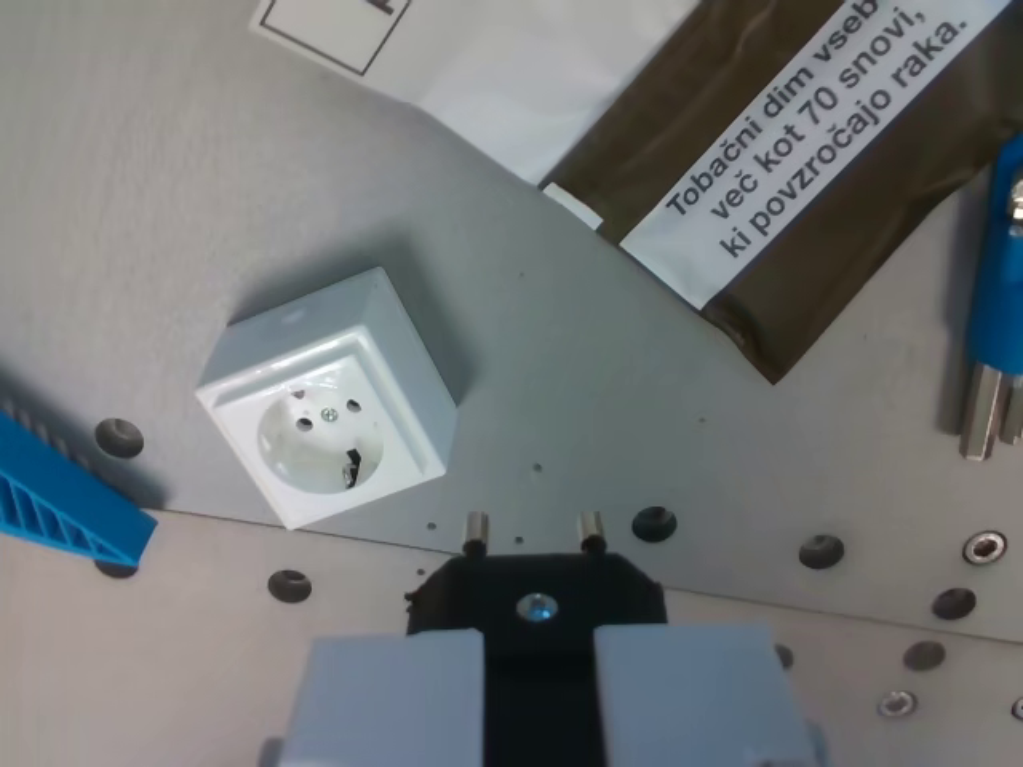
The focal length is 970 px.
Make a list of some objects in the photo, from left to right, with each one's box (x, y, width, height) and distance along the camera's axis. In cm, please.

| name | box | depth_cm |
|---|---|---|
| blue plastic part | [0, 414, 157, 153] | 34.6 |
| white wall socket | [197, 268, 260, 261] | 32.9 |
| brown tobacco pouch | [543, 0, 480, 382] | 30.5 |

